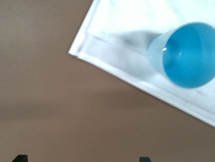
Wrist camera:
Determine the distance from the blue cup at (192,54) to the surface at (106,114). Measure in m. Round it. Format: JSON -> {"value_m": 0.16}
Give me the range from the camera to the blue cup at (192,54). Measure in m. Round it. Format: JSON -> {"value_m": 0.28}
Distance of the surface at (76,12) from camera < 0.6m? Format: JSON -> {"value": true}
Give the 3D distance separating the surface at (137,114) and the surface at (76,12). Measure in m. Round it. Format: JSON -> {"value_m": 0.19}
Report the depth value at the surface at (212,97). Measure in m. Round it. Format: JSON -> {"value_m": 0.33}
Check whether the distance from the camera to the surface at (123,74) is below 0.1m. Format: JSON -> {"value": false}
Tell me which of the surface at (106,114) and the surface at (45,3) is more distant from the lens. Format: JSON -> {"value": "surface at (106,114)"}
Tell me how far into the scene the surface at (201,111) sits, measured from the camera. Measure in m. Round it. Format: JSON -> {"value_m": 0.33}
